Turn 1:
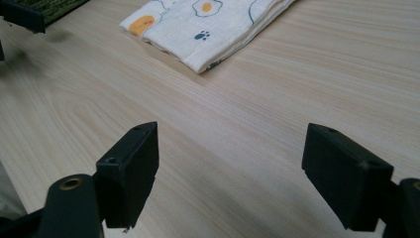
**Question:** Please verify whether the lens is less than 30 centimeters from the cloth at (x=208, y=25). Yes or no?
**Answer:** yes

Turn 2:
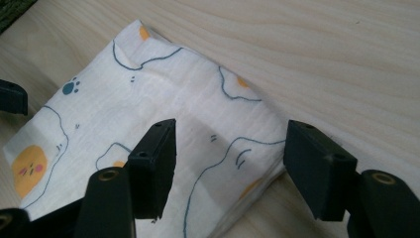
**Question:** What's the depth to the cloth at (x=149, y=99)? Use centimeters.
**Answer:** ~13.1 centimeters

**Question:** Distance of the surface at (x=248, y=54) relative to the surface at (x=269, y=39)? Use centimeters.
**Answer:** ~1.8 centimeters

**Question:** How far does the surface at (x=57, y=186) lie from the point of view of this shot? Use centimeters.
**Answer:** ~11.4 centimeters

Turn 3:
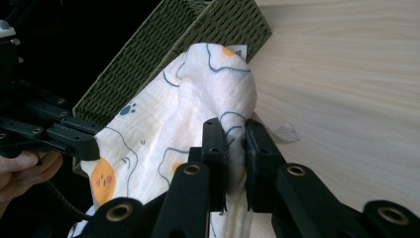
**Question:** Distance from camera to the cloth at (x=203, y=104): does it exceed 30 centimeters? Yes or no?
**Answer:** no

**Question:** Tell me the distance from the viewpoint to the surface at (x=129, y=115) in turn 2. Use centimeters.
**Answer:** ~13.0 centimeters

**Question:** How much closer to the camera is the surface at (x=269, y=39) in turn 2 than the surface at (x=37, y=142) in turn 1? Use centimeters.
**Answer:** 3.6 centimeters

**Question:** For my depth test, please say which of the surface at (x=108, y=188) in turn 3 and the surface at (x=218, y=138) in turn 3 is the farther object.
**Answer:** the surface at (x=108, y=188) in turn 3

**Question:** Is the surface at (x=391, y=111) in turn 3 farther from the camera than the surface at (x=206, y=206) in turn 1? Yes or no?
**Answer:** yes

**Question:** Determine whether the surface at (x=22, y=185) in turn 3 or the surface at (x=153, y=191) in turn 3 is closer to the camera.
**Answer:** the surface at (x=153, y=191) in turn 3

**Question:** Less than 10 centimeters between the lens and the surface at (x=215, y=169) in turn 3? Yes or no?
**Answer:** yes

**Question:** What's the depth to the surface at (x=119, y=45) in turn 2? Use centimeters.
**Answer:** ~15.7 centimeters

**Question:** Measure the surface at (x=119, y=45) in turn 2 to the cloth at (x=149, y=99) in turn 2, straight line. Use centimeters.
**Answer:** ~5.8 centimeters

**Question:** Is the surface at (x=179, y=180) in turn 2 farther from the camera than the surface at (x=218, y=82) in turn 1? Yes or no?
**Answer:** no

